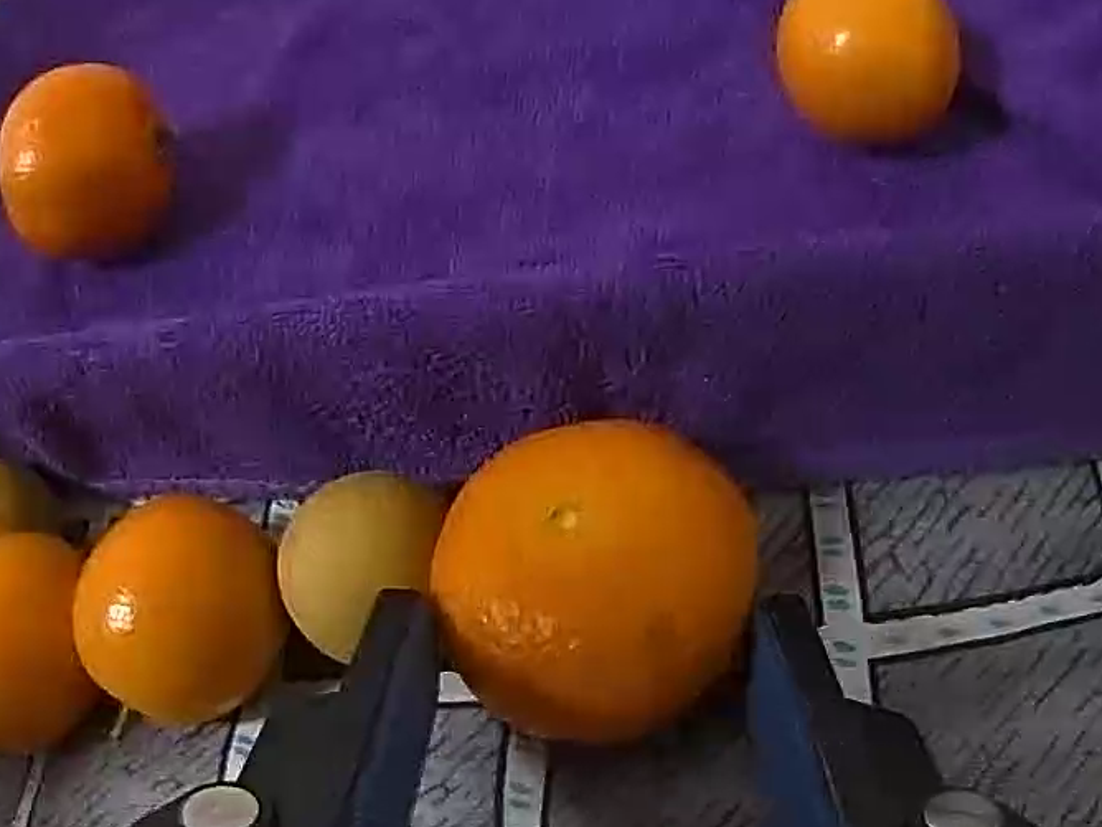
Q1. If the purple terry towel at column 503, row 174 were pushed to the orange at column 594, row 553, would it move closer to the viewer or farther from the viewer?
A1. closer

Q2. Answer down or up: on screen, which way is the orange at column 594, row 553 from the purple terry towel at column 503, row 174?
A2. down

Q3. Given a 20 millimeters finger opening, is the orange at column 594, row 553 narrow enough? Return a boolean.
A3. false

